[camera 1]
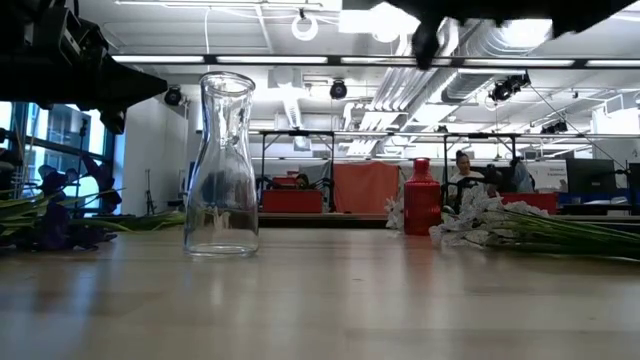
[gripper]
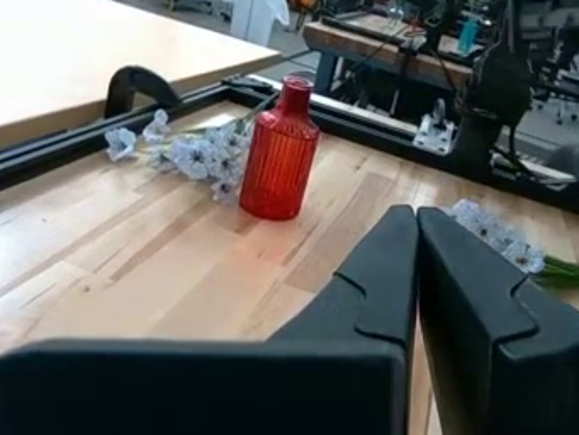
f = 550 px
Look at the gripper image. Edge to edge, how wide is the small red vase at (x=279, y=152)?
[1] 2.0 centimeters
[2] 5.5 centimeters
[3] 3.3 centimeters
2
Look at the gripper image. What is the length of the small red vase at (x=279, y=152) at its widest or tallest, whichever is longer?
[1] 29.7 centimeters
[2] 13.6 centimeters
2
